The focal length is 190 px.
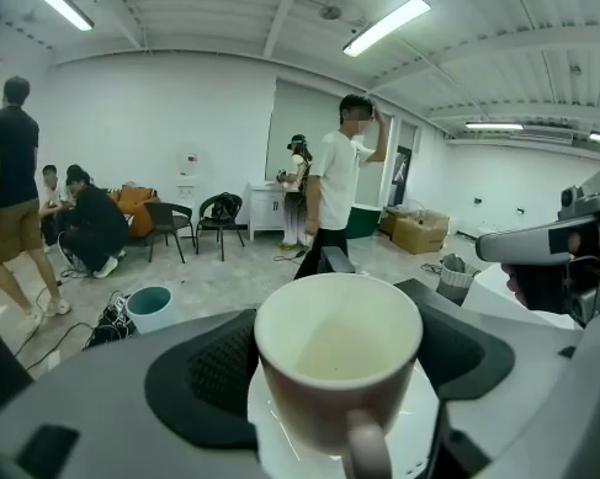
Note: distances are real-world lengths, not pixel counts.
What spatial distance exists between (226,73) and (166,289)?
2936mm

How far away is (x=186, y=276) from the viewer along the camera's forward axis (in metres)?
1.636

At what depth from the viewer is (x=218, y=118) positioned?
7.041 ft

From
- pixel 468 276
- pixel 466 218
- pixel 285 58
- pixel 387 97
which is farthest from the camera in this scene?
pixel 466 218

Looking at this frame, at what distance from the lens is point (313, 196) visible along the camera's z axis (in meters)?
1.066

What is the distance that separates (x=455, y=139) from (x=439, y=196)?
1532 mm

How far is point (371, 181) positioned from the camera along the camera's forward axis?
11.106 feet

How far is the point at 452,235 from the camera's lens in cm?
342.1

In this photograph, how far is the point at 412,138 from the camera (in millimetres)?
3297

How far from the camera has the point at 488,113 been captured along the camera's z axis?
5.438ft

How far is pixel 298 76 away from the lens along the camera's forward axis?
87.79 inches

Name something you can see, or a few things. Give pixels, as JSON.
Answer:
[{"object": "mug", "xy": [336, 372]}]

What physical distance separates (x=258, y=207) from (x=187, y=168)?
101.8 cm

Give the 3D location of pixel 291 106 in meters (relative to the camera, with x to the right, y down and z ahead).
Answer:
(-0.197, -2.018, 2.452)

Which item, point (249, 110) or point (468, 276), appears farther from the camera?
point (249, 110)

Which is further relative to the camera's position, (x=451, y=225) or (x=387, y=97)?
(x=451, y=225)

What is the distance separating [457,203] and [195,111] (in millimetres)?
5601

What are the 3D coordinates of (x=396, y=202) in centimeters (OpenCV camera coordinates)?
(224.6, -85.7, 392.5)
